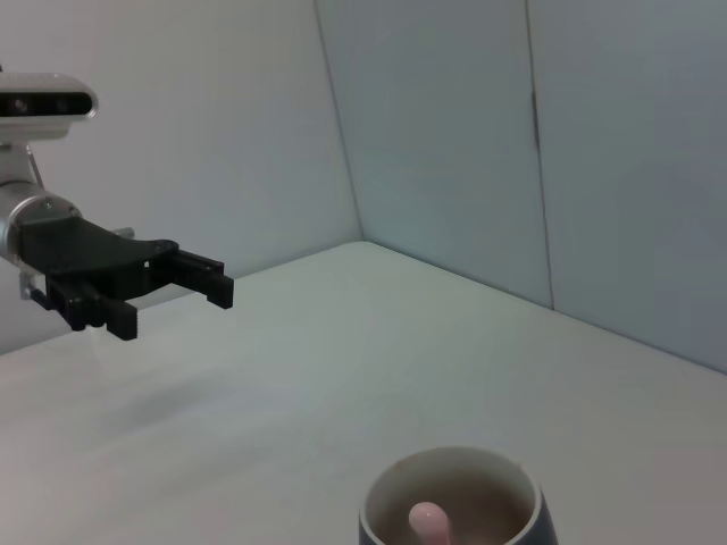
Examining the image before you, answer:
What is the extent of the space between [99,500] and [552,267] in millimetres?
427

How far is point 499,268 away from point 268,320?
0.848 feet

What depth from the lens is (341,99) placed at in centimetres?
90.7

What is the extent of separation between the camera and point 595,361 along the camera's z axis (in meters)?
0.563

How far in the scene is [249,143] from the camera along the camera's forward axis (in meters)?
0.895

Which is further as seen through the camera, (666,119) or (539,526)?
(666,119)

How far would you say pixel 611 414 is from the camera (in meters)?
0.491

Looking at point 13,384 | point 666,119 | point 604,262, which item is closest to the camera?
point 666,119

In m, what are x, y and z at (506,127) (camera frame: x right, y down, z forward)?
(0.124, -0.135, 0.637)

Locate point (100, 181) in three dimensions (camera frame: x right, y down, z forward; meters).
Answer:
(-0.322, -0.111, 0.826)

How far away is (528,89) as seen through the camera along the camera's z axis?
23.38 inches

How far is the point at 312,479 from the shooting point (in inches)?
18.79

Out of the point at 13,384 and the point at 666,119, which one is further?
the point at 13,384

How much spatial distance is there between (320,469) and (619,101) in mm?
347

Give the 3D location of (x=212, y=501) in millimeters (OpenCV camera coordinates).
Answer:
(-108, 155, 473)

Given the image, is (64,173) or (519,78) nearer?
(519,78)

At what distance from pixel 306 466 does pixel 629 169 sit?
1.076ft

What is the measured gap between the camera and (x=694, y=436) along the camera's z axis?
17.87 inches

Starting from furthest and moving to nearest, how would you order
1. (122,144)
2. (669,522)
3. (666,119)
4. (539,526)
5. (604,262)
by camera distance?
(122,144) > (604,262) > (666,119) > (669,522) > (539,526)

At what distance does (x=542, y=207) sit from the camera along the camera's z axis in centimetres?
62.9

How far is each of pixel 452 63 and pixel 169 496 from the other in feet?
1.523

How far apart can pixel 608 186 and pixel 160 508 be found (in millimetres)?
413

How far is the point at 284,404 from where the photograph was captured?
582mm
